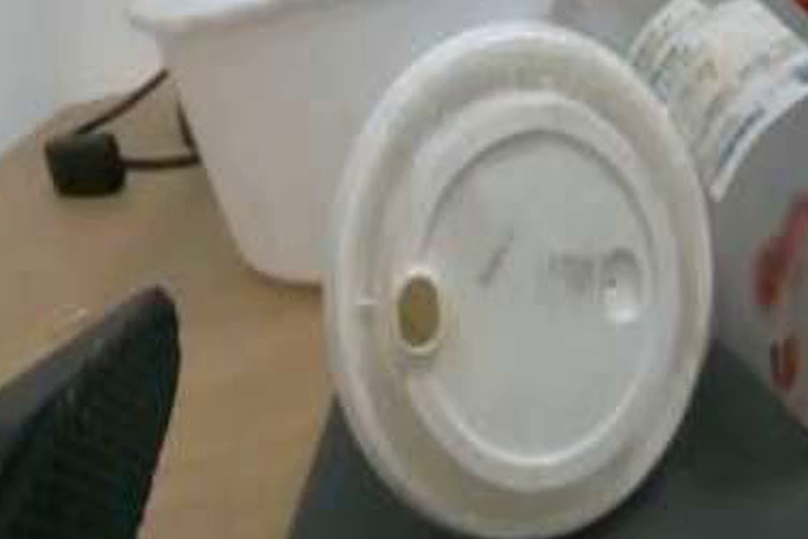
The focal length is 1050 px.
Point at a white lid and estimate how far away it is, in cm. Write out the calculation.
Location: (516, 288)
Edge pixels: (325, 282), (710, 282)
Size in the image = 710 - 325 = 385 px
True size ≈ 8.7 cm
Depth = focal length · true size / size in the image = 1050 · 8.7 / 385 = 23.7 cm
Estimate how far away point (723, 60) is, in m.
0.264
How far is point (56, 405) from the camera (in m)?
0.093
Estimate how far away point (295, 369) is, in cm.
35.7
